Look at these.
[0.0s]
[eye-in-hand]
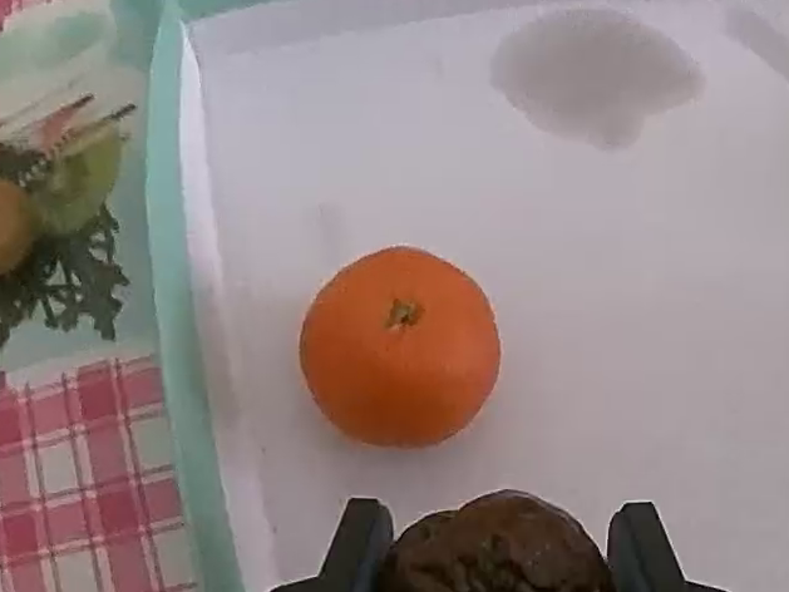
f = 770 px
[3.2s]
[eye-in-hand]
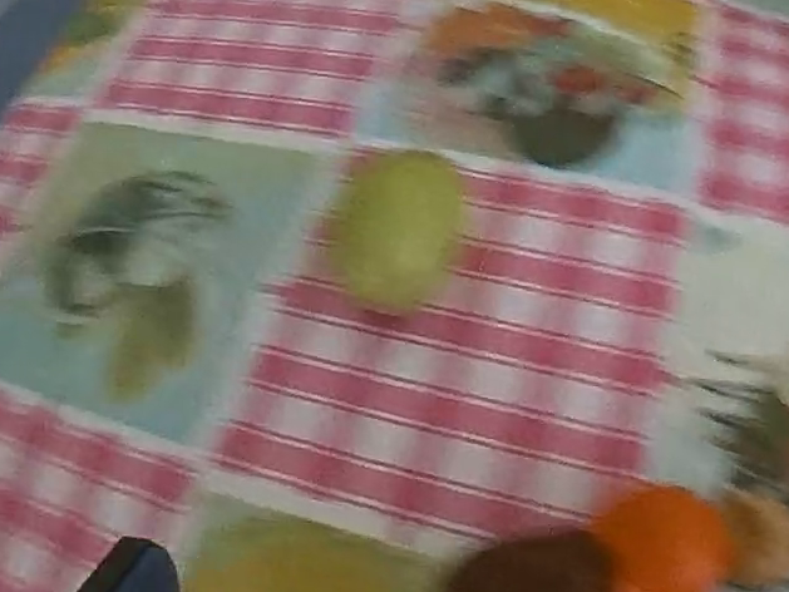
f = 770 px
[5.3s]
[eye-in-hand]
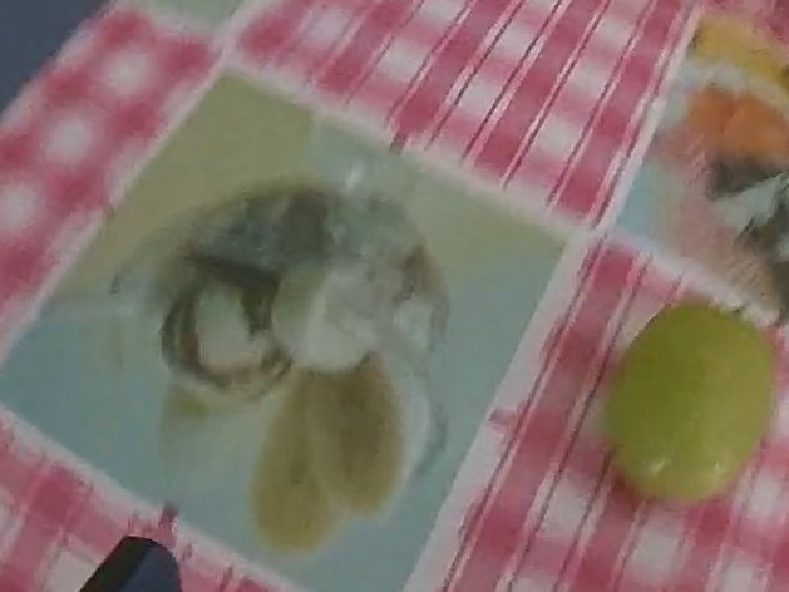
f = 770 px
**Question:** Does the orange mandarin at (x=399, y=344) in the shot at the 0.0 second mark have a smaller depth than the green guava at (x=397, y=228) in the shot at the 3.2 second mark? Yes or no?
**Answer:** yes

